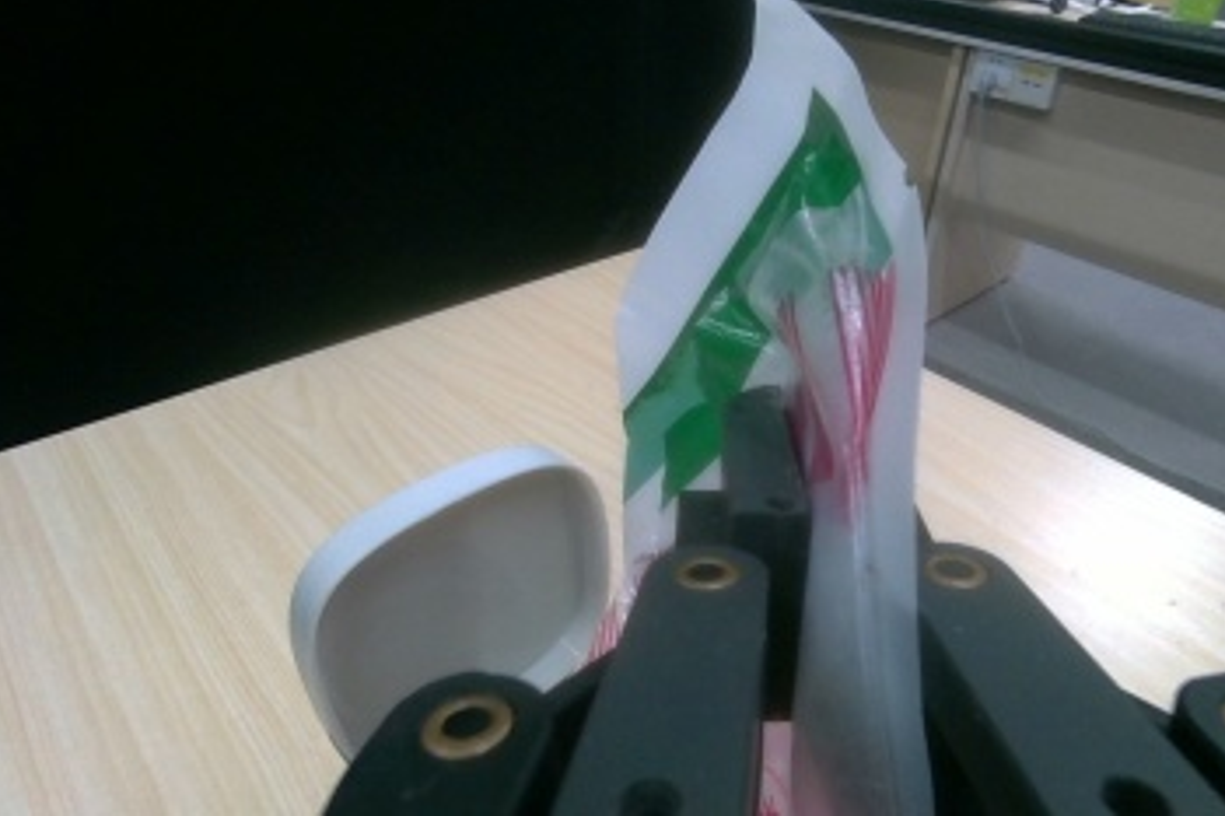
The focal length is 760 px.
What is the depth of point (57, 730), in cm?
29.3
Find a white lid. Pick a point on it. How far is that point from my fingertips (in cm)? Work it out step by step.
Where the fingertips would meet: pixel (773, 440), depth ≈ 11.2 cm
White lid: pixel (453, 583), depth ≈ 16.5 cm
Forward = object depth − fingertip depth = 16.5 − 11.2 = 5.3 cm
Right of the fingertips ≈ -6.5 cm
Down from the fingertips ≈ 3.4 cm
Distance = √(forward² + right² + down²) = √(5.3² + (-6.5)² + 3.4²) = 9.0 cm
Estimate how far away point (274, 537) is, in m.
0.382
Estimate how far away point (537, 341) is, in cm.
55.3
